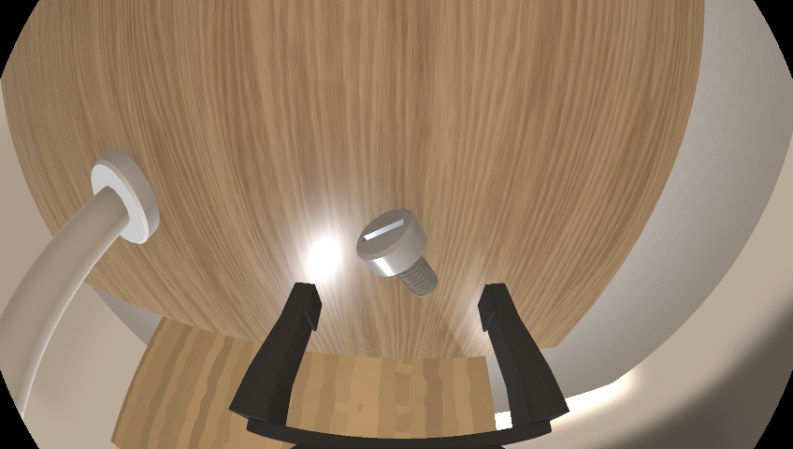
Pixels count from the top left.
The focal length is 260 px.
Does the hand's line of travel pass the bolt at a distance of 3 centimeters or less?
Yep

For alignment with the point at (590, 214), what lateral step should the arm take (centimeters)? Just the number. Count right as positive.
13.8

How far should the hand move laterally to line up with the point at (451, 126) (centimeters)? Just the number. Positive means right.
2.5

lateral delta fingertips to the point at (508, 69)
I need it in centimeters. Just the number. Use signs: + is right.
5.2

